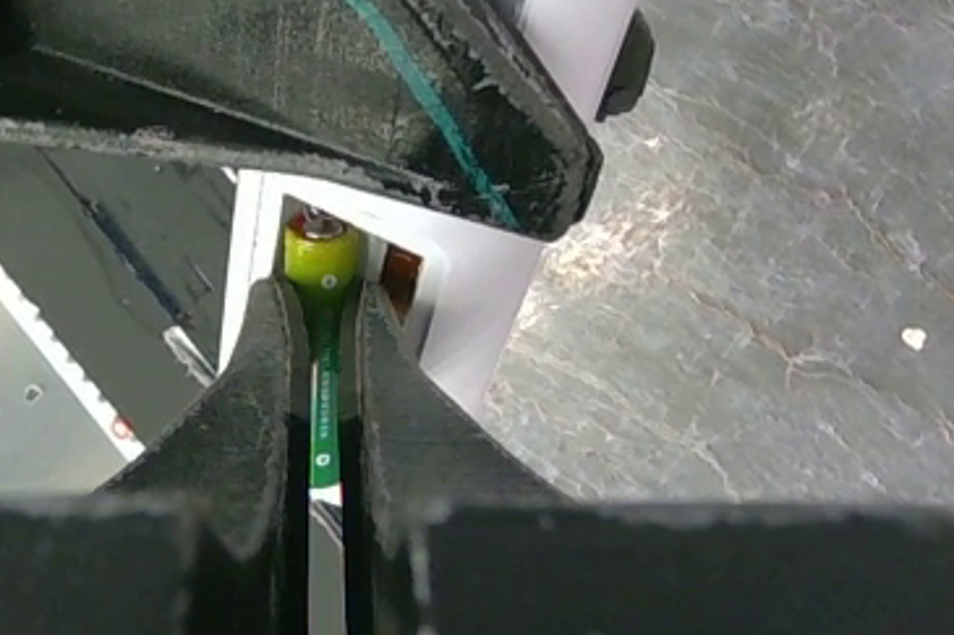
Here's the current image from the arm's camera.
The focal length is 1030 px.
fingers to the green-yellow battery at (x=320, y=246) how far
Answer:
about 0.6 inches
